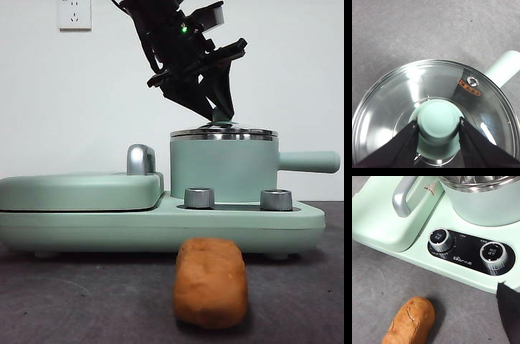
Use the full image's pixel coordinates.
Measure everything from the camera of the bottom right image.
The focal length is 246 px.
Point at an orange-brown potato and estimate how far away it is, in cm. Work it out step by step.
Location: (408, 327)
Opposite edges: (393, 319), (427, 337)
Span in the image = √((427 - 393)² + (337 - 319)²) = 38 px
Actual span ≈ 5.7 cm
Distance = focal length × actual span / span in the image = 246 × 5.7 / 38 = 36.9 cm
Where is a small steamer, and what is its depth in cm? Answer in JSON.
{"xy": [494, 203], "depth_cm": 32.2}
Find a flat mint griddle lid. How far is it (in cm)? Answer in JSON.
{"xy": [385, 212], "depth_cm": 43.6}
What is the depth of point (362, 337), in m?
0.420
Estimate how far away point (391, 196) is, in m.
0.453
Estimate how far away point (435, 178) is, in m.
0.432
